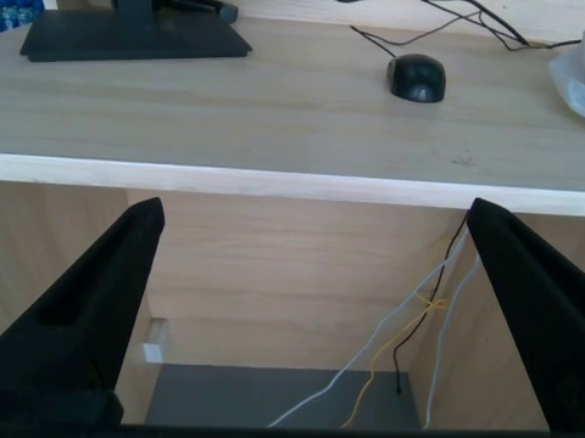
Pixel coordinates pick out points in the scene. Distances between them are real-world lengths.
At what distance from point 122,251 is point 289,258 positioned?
0.800 m

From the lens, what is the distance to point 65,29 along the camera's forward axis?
421 millimetres

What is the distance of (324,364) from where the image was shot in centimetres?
113.9

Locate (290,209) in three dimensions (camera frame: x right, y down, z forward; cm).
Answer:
(-0.7, -1.8, 81.2)

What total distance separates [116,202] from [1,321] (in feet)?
1.006

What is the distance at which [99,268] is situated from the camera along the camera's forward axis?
0.095 m

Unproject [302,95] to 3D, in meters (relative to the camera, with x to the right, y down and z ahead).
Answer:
(0.008, -0.110, 0.353)

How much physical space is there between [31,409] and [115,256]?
4.3 centimetres

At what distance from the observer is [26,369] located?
6.6cm

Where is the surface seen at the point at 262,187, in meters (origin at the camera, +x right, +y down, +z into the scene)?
(-0.019, -0.019, 0.239)

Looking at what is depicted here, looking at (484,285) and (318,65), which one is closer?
(318,65)

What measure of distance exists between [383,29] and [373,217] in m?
0.372

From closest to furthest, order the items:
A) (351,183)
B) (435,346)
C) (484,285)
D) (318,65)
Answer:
1. (351,183)
2. (318,65)
3. (484,285)
4. (435,346)

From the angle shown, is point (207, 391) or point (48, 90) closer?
point (48, 90)

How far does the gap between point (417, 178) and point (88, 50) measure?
0.339 metres

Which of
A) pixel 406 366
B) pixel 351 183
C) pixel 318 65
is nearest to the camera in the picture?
pixel 351 183

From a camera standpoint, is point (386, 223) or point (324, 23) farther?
point (386, 223)

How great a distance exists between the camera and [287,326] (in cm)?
104.3

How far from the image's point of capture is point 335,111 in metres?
0.329

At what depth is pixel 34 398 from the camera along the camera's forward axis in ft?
0.207

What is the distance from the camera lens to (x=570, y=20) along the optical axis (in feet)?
2.109

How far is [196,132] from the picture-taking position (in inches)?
10.84

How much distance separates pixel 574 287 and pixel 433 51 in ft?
1.596
